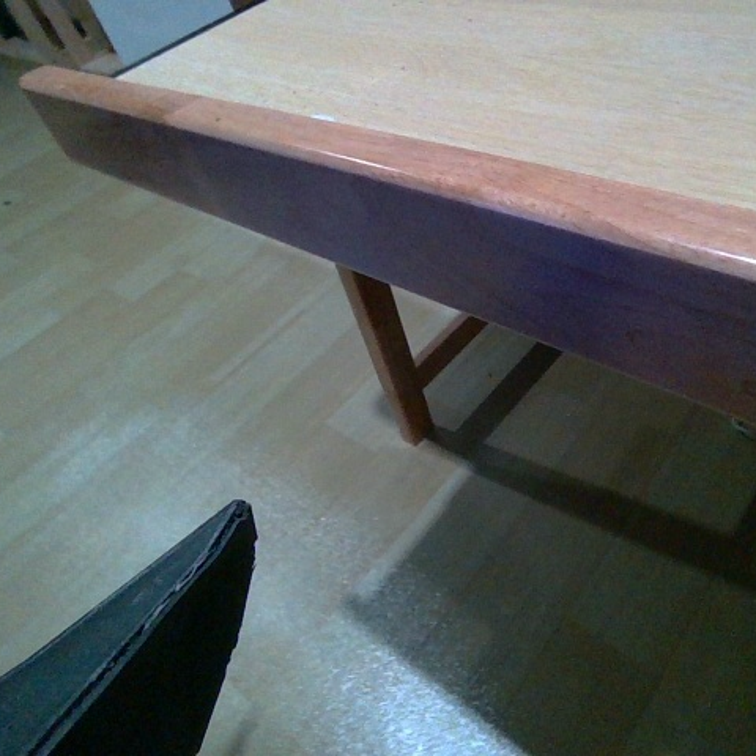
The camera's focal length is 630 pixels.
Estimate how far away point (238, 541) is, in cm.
9.3
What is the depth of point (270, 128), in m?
0.21
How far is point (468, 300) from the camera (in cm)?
19.3
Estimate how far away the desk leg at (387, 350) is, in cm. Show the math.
Real size ≈ 5.5 cm
Endpoints: (370, 357), (407, 343)
Size in the image = √((407 − 370)² + (357 − 343)²) = 40 px
Distance = focal length × real size / size in the image = 630 × 5.5 / 40 = 86.6 cm
